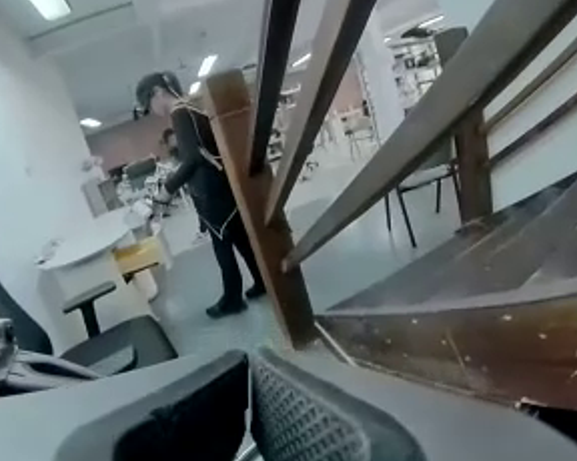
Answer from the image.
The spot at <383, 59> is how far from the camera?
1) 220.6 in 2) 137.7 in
2)
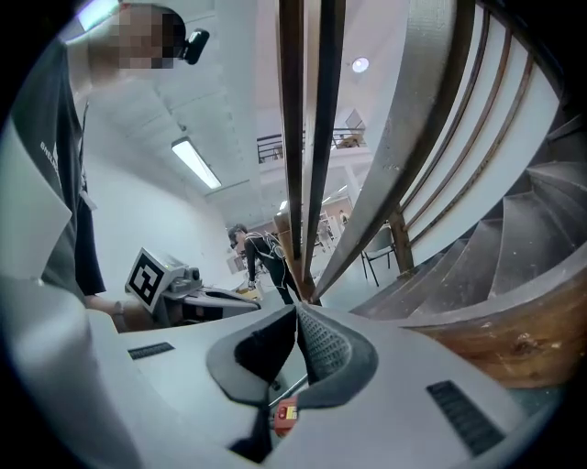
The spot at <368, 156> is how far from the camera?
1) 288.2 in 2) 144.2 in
2)
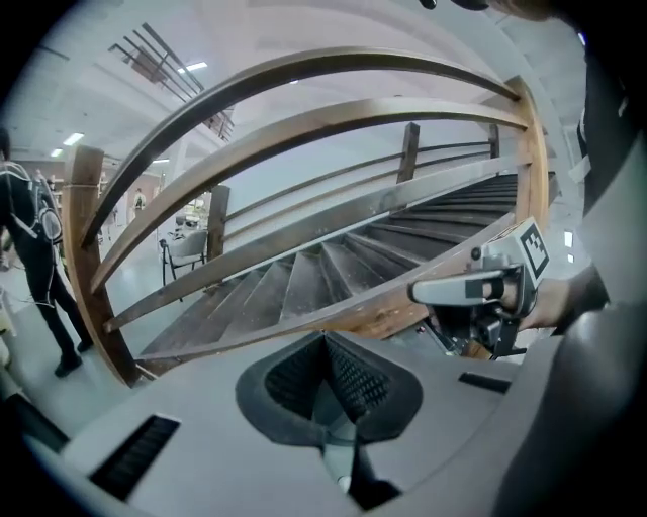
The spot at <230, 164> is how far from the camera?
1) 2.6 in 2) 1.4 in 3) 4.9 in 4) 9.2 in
4)
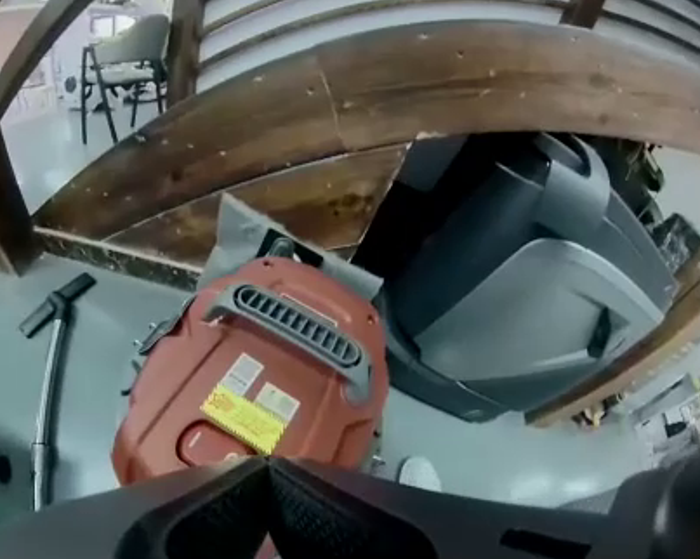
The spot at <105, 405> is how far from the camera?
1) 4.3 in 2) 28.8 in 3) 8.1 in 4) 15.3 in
4)
